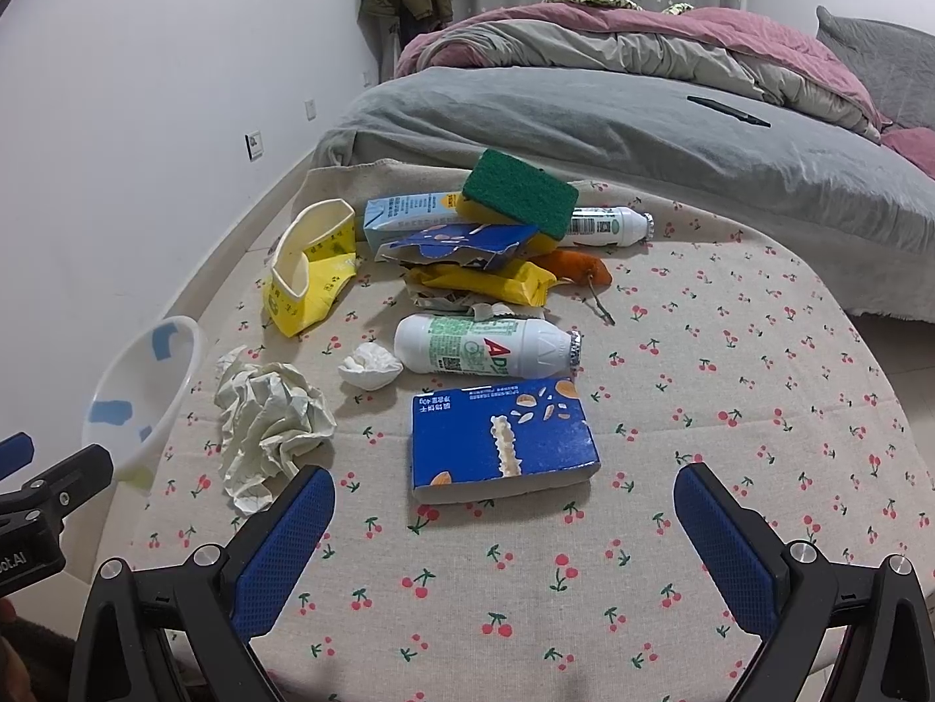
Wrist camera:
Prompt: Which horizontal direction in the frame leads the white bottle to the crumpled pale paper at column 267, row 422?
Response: left

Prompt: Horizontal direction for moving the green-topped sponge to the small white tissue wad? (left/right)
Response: left

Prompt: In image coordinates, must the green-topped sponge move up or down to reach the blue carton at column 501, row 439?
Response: down

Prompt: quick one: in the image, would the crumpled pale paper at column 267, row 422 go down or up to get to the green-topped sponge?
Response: up

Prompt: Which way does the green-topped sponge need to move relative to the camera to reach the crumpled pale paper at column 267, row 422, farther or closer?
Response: closer

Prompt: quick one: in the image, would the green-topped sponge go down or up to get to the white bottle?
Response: down

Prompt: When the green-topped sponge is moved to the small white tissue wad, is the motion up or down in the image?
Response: down

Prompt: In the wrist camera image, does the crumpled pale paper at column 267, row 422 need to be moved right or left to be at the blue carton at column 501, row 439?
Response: right

